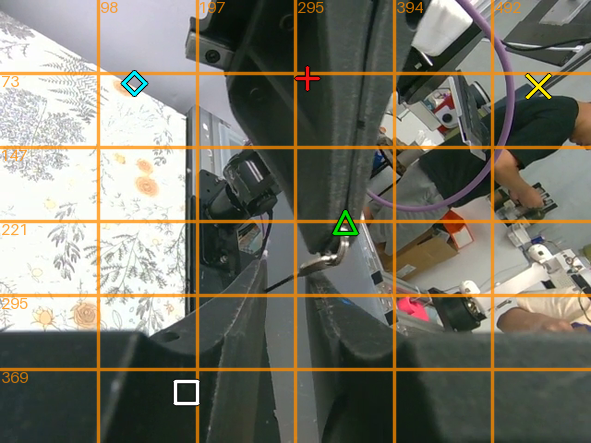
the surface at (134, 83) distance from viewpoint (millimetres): 683
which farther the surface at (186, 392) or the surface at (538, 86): surface at (538, 86)
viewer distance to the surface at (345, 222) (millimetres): 112
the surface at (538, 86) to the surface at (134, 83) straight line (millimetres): 2721
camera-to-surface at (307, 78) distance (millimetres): 122
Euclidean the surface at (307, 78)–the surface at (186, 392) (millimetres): 106
